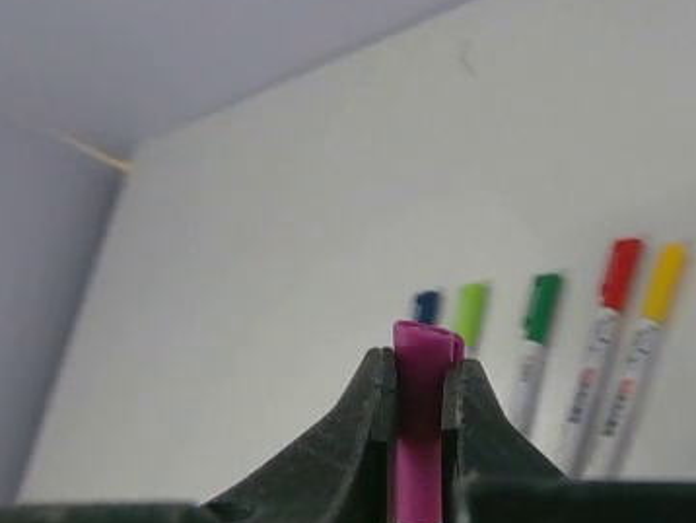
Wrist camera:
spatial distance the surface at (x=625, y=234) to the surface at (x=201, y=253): 42 cm
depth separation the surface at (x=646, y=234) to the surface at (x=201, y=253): 32 cm
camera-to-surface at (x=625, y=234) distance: 40 cm
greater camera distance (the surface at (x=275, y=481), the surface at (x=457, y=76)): The surface at (x=457, y=76)
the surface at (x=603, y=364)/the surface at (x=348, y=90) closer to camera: The surface at (x=603, y=364)
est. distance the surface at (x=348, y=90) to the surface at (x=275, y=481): 59 cm
